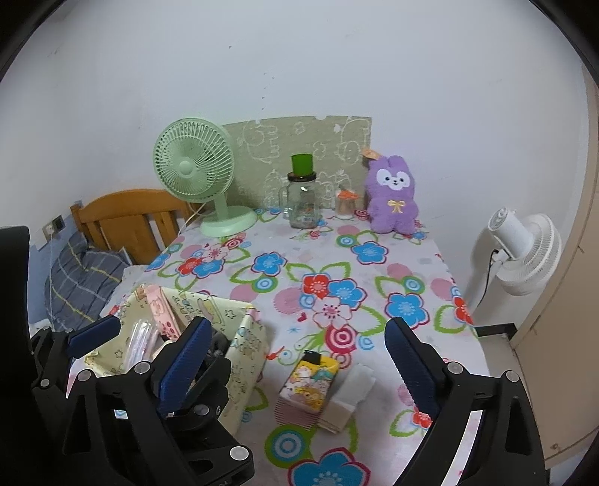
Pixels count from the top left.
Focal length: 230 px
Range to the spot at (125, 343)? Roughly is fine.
0.24 m
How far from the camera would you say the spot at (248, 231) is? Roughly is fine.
0.61 m
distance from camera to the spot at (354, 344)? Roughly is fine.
0.31 m
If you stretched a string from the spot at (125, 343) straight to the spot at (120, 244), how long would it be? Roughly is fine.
0.95 m
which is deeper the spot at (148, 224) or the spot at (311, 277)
the spot at (148, 224)
